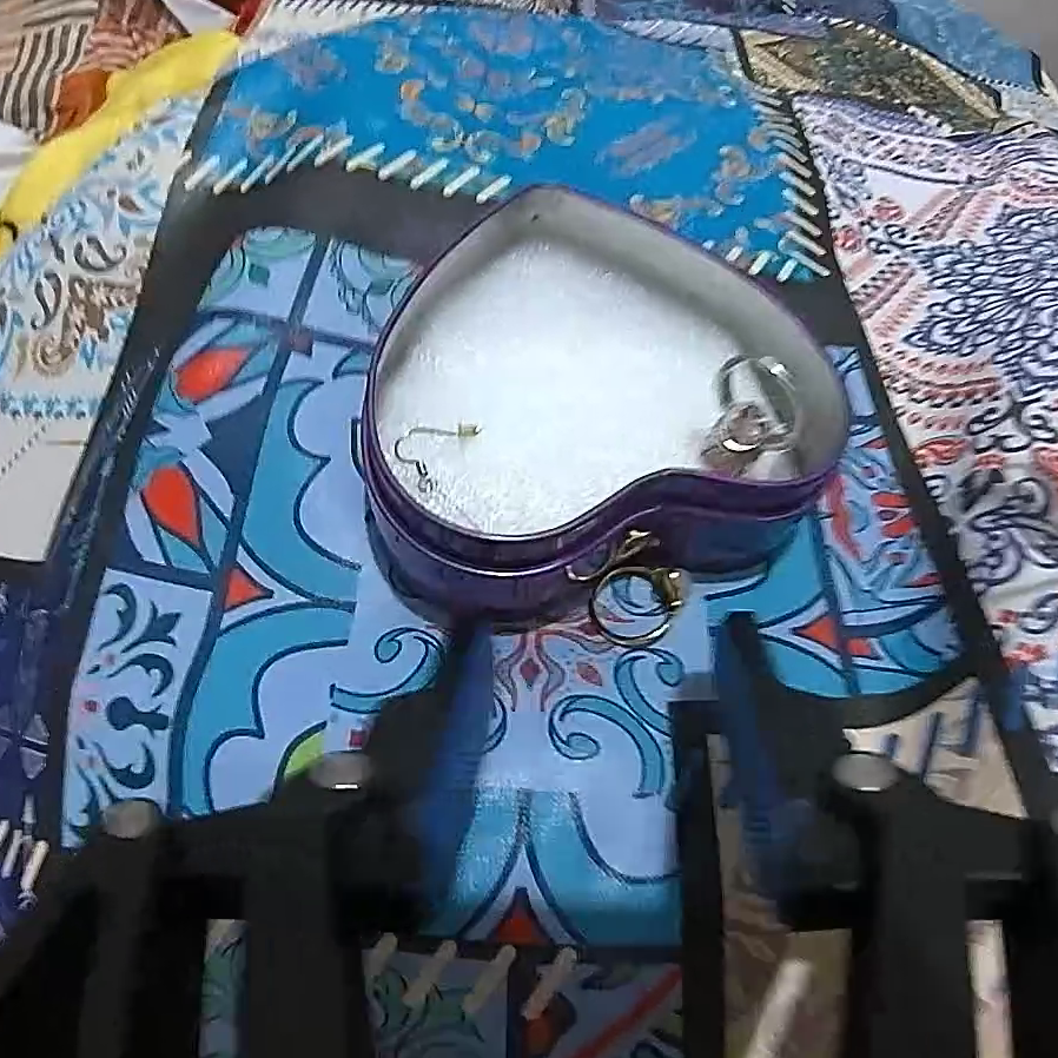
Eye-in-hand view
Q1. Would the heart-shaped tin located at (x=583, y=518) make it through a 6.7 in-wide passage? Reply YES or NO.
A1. YES.

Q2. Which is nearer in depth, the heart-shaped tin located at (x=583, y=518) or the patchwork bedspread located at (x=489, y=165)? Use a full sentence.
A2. Of the heart-shaped tin located at (x=583, y=518) and the patchwork bedspread located at (x=489, y=165), the camera is closer to the heart-shaped tin.

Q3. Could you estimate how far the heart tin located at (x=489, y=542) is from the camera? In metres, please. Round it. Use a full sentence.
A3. The z-distance from the camera to the heart tin located at (x=489, y=542) is 0.12 m.

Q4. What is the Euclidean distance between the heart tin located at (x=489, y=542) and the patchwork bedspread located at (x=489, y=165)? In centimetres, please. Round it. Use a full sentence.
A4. A straight line from the heart tin located at (x=489, y=542) to the patchwork bedspread located at (x=489, y=165) would be 14 cm long.

